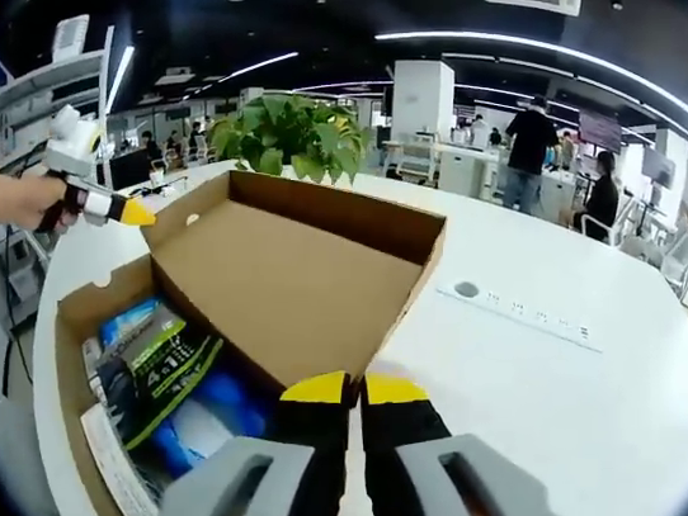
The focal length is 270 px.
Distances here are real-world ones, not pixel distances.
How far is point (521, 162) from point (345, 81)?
4880mm

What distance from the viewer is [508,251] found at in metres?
0.494

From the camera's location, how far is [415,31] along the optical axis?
2.803 m

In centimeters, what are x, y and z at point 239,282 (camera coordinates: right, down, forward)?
(-9.0, 2.1, 21.8)

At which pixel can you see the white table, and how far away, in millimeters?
(555,401), 186 millimeters

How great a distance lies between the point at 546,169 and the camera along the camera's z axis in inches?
82.57

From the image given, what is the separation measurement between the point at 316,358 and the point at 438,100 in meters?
5.535

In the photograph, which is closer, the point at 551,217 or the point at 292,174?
the point at 292,174

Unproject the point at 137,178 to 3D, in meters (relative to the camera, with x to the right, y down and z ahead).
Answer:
(-1.980, -0.756, 1.912)

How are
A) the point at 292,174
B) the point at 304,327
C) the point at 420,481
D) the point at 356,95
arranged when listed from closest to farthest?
the point at 420,481
the point at 304,327
the point at 292,174
the point at 356,95

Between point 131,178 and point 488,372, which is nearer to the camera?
point 488,372

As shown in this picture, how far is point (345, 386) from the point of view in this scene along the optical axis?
0.096 metres

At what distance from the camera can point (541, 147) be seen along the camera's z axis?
1796mm

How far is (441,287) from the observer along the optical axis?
1.256ft

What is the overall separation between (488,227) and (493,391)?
499 mm

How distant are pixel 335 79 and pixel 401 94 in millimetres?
1732

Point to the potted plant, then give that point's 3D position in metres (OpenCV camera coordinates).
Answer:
[290, 135], at (-0.113, -0.254, 0.505)

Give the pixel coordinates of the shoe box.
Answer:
[74,337]

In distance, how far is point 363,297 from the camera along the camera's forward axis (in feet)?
0.628

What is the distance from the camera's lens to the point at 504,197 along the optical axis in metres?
2.270
